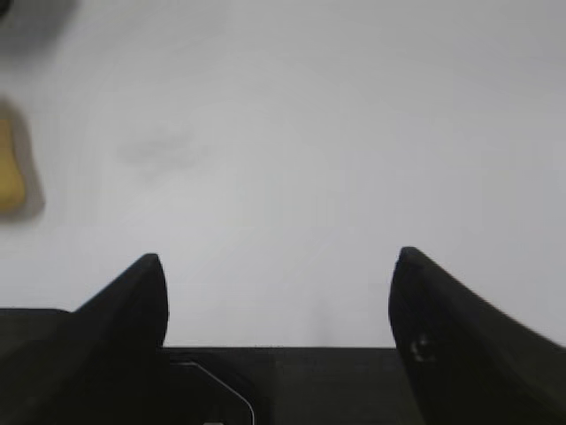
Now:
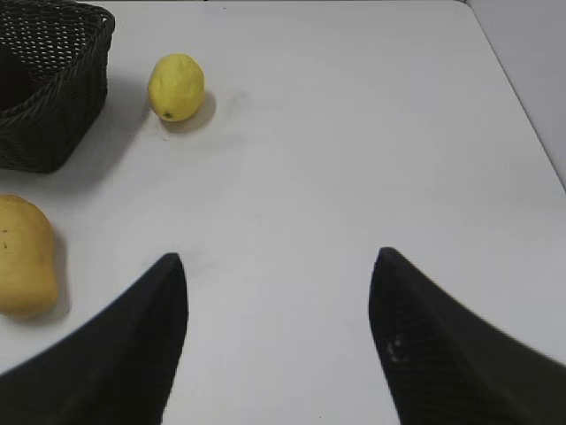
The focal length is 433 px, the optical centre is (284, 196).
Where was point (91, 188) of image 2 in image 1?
[45, 47]
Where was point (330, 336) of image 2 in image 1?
[338, 236]
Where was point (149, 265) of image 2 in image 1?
[128, 150]
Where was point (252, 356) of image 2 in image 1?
[252, 257]
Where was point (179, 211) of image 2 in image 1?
[157, 81]
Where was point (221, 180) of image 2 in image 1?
[208, 37]
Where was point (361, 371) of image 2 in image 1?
[370, 273]
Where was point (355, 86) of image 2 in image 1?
out of view
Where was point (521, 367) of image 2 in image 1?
on the gripper
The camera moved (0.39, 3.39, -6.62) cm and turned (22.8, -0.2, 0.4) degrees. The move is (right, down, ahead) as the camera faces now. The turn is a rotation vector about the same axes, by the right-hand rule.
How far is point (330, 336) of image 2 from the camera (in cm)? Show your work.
Same point in image 1: (338, 236)
Lens distortion: small
Corrected for the turn = (338, 236) rotated by (-22.8, 0.2, -0.4) degrees = (348, 427)
Parallax in y = 427 - 336 = 91 px
Pixels from centre = 427 - 196 = 231 px
Depth = (focal length * move down - pixels from centre * move ahead) / parallax = (433 * 3.39 - 231 * (-6.62)) / 91 = (1467.87 - (-1529.22)) / 91 = 2997.09 / 91 = 32.9 cm
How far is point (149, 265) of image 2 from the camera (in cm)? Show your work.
Same point in image 1: (128, 150)
Lens distortion: small
Corrected for the turn = (128, 150) rotated by (-22.8, 0.2, -0.4) degrees = (124, 327)
Parallax in y = 327 - 265 = 62 px
Pixels from centre = 327 - 196 = 131 px
Depth = (focal length * move down - pixels from centre * move ahead) / parallax = (433 * 3.39 - 131 * (-6.62)) / 62 = (1467.87 - (-867.22)) / 62 = 2335.09 / 62 = 37.7 cm
